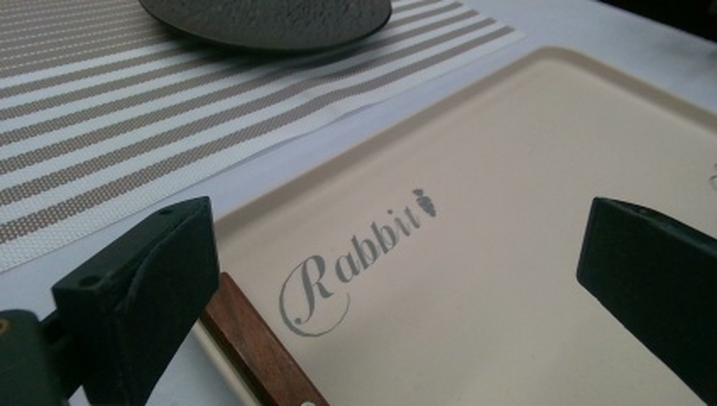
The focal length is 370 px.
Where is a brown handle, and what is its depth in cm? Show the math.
Position in the image: (254, 344)
Edges: (238, 368), (276, 338)
Size in the image = √((276 − 238)² + (368 − 338)²) = 48 px
Actual size ≈ 1.6 cm
Distance from the camera = focal length × actual size ÷ size in the image = 370 × 1.6 ÷ 48 = 12.3 cm
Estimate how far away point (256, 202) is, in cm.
16.9
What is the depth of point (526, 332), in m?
0.156
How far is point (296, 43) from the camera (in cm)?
27.4
